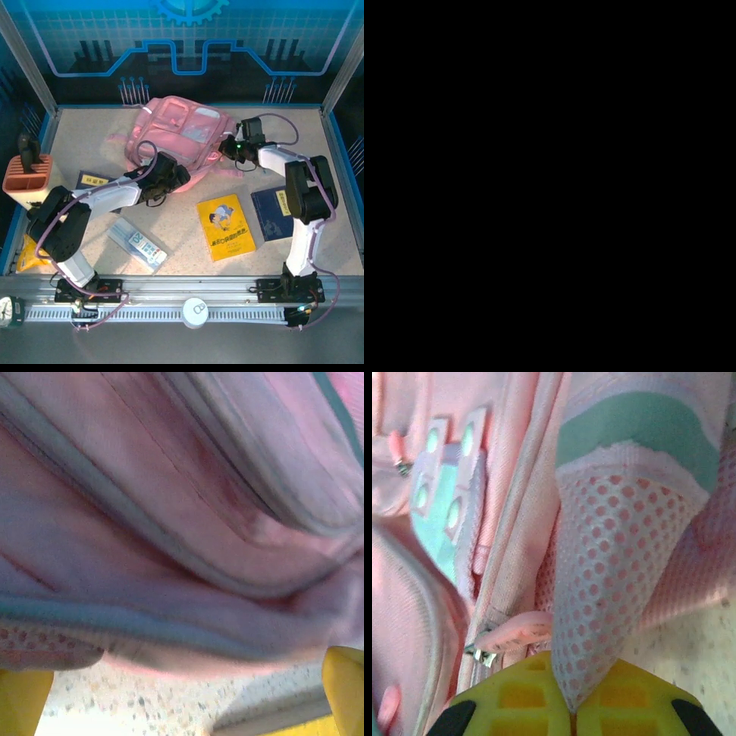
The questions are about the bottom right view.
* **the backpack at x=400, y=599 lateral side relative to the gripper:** left
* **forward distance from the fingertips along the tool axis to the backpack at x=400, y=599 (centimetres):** 9
